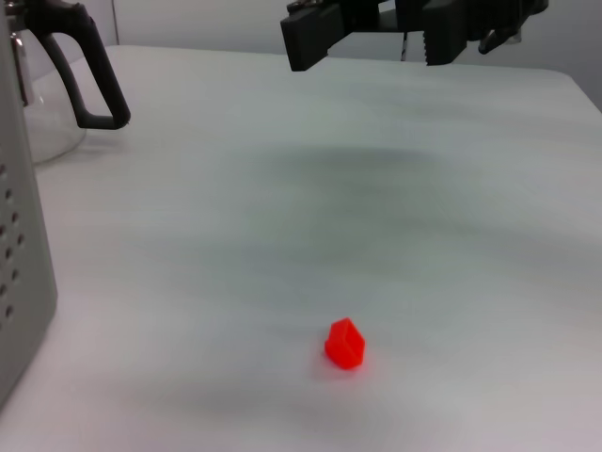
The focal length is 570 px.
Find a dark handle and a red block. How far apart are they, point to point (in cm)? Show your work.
Dark handle: pixel (47, 18), depth ≈ 39.8 cm
Red block: pixel (345, 344), depth ≈ 25.0 cm
Difference in the image plane ≈ 27.4 cm
Depth difference = 39.8 − 25.0 = 14.8 cm
Distance = √(difference in the image plane² + depth difference²) = √(27.4² + 14.8²) = 31.1 cm
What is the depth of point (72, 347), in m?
0.263
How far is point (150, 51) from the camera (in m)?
0.742
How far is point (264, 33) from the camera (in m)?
0.769
